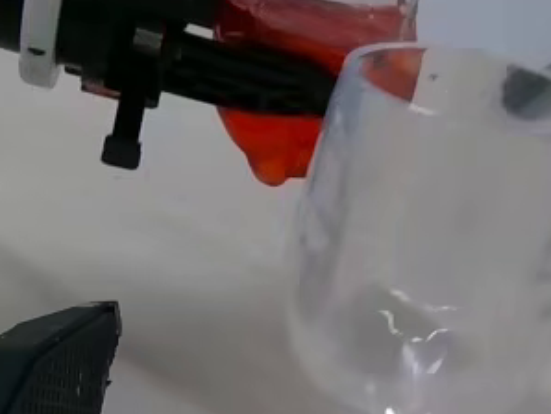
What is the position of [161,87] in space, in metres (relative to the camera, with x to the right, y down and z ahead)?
(-0.038, -0.040, 0.249)

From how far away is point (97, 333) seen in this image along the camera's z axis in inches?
3.68

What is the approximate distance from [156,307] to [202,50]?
166mm

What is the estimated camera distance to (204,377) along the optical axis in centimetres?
32.6

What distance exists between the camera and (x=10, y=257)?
397 millimetres

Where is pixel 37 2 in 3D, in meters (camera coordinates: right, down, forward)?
(-0.068, -0.059, 0.215)

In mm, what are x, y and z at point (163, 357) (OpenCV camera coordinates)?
(-51, 70, 336)

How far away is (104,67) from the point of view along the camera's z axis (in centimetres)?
24.0

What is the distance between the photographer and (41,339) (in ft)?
0.264

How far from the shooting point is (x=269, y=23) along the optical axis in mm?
241

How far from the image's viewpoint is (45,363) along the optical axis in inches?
2.99

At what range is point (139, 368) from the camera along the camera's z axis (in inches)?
12.89

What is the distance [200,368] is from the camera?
33.1 centimetres
